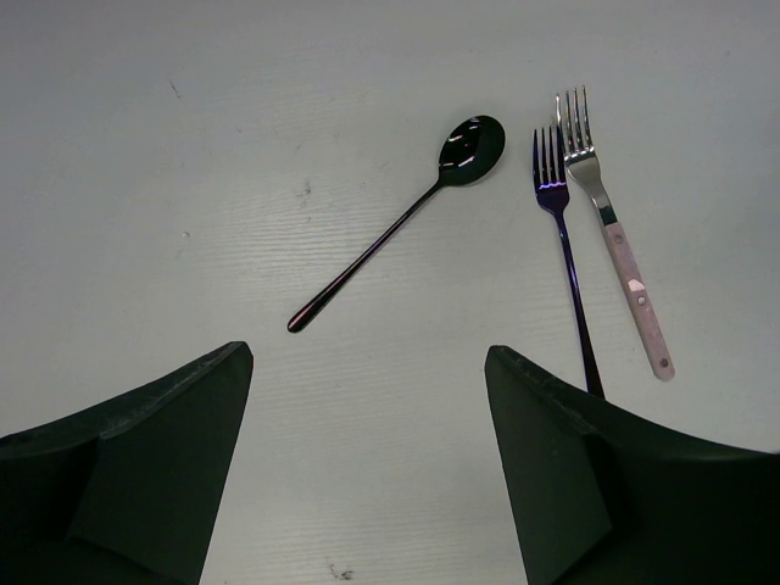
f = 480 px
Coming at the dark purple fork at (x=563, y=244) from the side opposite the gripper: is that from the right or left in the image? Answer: right
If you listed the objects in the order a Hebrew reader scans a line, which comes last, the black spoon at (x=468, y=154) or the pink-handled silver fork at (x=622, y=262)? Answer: the black spoon
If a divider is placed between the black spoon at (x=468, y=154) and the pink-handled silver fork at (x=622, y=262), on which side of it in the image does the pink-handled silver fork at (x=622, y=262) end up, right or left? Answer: right
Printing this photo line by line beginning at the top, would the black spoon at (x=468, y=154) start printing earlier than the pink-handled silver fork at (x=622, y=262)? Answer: yes
